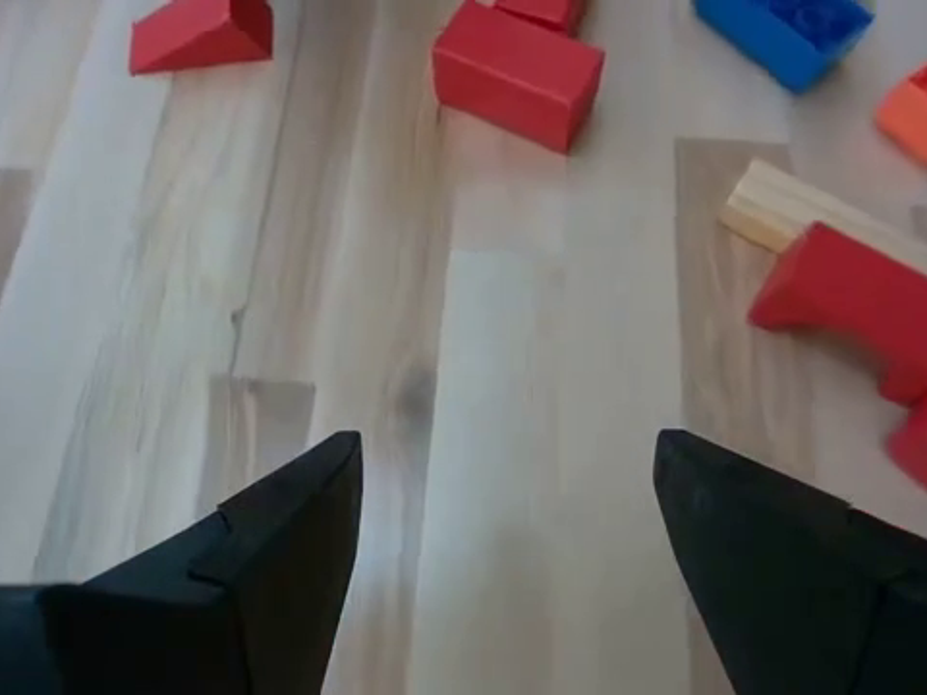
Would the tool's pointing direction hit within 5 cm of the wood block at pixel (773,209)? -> No.
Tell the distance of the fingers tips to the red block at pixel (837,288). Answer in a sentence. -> The separation between the fingertips and the red block at pixel (837,288) measures 15.2 cm.
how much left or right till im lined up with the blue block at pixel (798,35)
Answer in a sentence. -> Taken left-right from the claw, the blue block at pixel (798,35) is located 12.5 cm to the right.
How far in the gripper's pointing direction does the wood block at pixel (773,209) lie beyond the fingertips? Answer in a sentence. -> The wood block at pixel (773,209) lies ahead of the gripper tips, along the gripper axis, by 13.5 cm.
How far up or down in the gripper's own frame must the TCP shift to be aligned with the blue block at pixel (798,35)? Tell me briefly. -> It's 8.9 cm up in the gripper's frame.
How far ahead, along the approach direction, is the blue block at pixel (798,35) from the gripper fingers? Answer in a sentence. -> The forward offset of the blue block at pixel (798,35) from the gripper's fingertips along the tool axis is 17.2 cm.
